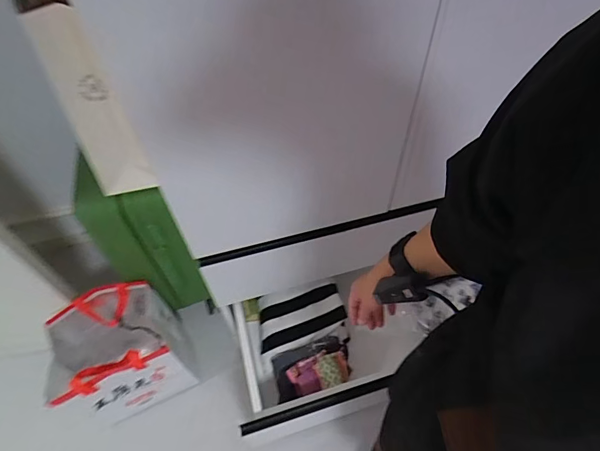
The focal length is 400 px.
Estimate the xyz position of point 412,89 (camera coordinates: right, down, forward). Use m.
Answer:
(0.189, -0.226, 0.648)

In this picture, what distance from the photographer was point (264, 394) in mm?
1100

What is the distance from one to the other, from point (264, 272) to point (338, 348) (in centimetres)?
30.9

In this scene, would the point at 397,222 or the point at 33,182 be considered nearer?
the point at 397,222

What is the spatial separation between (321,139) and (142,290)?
702 millimetres

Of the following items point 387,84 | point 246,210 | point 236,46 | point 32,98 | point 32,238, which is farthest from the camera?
point 32,238

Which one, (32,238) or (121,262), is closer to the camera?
(121,262)

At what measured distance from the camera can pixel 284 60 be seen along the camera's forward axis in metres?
0.589

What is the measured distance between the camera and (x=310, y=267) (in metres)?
1.005

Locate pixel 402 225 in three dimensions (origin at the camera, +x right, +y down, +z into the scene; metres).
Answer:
(0.253, 0.000, 0.964)

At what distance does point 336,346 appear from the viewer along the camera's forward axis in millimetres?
1068

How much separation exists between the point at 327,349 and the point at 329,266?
226 millimetres

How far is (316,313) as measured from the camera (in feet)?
3.716

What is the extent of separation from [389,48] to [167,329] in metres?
0.932

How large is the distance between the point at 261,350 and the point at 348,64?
80.9cm

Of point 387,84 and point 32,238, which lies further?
point 32,238

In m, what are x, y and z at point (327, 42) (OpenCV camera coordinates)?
(0.040, -0.252, 0.539)

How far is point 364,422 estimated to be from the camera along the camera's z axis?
42.30 inches

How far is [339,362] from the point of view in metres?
1.031

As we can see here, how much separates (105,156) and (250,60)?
1.219 ft

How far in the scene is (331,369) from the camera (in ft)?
3.359

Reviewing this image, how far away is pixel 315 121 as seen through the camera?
711 mm

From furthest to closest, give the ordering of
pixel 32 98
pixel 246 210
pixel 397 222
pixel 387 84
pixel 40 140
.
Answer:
pixel 40 140, pixel 32 98, pixel 397 222, pixel 246 210, pixel 387 84
